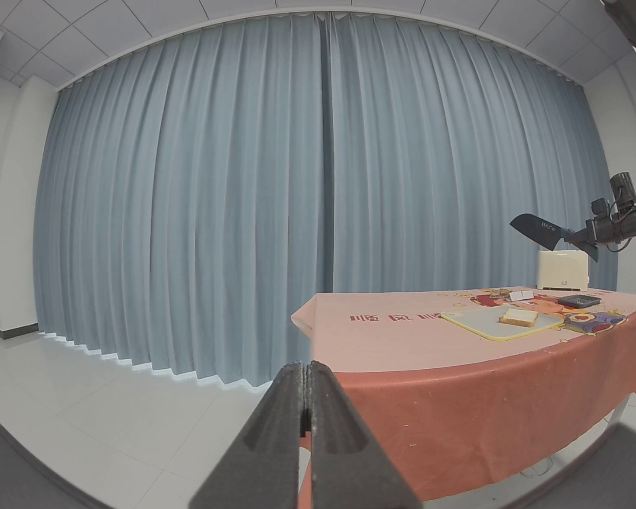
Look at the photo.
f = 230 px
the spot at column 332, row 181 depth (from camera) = 132.9 centimeters
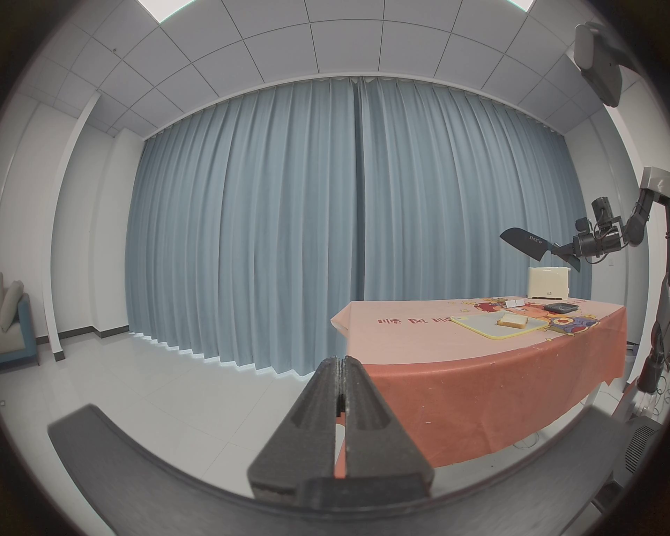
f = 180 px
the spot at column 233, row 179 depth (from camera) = 143.2 centimeters
